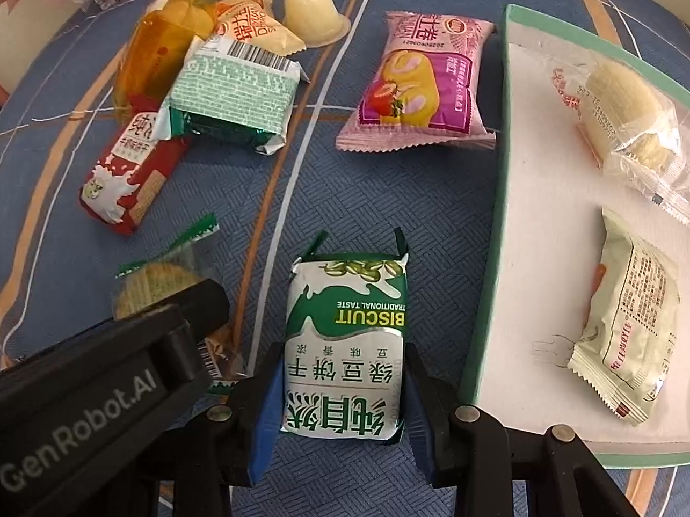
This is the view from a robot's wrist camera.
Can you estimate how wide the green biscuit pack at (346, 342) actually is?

About 1.5 inches.

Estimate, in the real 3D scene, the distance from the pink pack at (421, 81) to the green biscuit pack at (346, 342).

About 4.1 inches.

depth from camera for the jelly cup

About 6.1 inches.

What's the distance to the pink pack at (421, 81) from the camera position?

About 4.6 inches.

